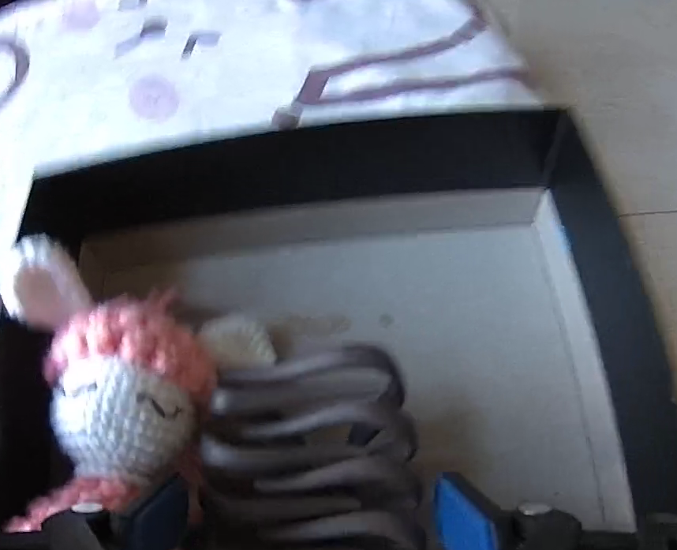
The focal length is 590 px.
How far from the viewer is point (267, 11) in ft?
1.15

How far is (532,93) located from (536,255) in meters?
0.12

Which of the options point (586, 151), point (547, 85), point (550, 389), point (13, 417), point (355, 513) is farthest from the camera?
point (547, 85)

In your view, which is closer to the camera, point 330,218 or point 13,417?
point 13,417

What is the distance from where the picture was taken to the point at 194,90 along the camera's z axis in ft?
1.04

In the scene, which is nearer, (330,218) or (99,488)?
(99,488)

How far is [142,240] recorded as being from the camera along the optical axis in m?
0.23

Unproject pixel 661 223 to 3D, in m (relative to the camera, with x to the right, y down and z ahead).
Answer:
(0.280, -0.051, 0.456)

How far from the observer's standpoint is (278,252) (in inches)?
9.59

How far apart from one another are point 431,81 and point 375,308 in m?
0.14

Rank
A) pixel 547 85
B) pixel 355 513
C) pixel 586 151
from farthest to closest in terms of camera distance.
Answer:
1. pixel 547 85
2. pixel 586 151
3. pixel 355 513

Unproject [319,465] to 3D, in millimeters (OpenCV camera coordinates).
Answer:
(-4, 45, 136)

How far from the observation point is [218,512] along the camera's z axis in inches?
5.11

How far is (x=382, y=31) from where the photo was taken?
1.087ft

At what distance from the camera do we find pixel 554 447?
195 millimetres

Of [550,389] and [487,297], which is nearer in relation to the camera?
[550,389]

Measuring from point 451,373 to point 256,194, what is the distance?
0.10 m

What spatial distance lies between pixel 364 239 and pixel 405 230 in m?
0.02

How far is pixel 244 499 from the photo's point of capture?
134mm

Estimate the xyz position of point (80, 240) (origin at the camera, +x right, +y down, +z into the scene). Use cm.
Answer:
(-10.2, -1.6, 21.8)

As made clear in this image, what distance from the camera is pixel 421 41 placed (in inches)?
12.73

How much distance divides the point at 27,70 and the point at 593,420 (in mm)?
399

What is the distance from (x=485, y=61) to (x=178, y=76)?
0.18 metres
